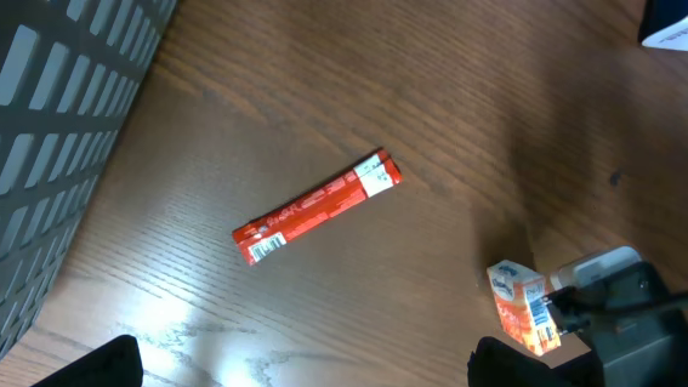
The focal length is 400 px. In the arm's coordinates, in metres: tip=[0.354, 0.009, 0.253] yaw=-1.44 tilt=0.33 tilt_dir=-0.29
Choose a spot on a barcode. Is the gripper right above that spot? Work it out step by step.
Barcode: at (273, 242)
Spot straight below the gripper: (260, 210)
Error right in the image ≈ 0.012 m
Error up in the image ≈ -0.027 m
Image right, in the arm's axes = (cos(yaw), sin(yaw)) = (cos(-1.44), sin(-1.44)) = (0.130, -0.991)
Image up, in the arm's axes = (-sin(yaw), cos(yaw)) = (0.991, 0.130)
Move = error right × image right + error up × image up = 0.012 × (0.130, -0.991) + (-0.027) × (0.991, 0.130) = (-0.025, -0.015) m
Goal = tip + move = (0.354, 0.009) + (-0.025, -0.015) = (0.329, -0.006) m
Length of the move = √((-0.025)² + (-0.015)²) = 0.029 m
Lined up (within 0.02 m)? 0.029 ≥ 0.02, so no
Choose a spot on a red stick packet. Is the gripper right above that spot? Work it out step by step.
Red stick packet: at (374, 175)
Spot straight below the gripper: (260, 210)
Error right in the image ≈ 0.101 m
Error up in the image ≈ 0.033 m
Image right, in the arm's axes = (cos(yaw), sin(yaw)) = (cos(-1.44), sin(-1.44)) = (0.130, -0.991)
Image up, in the arm's axes = (-sin(yaw), cos(yaw)) = (0.991, 0.130)
Move = error right × image right + error up × image up = 0.101 × (0.130, -0.991) + 0.033 × (0.991, 0.130) = (0.046, -0.096) m
Goal = tip + move = (0.354, 0.009) + (0.046, -0.096) = (0.400, -0.087) m
Length of the move = √(0.046² + (-0.096)²) = 0.106 m
Lined up (within 0.02 m)? 0.106 ≥ 0.02, so no
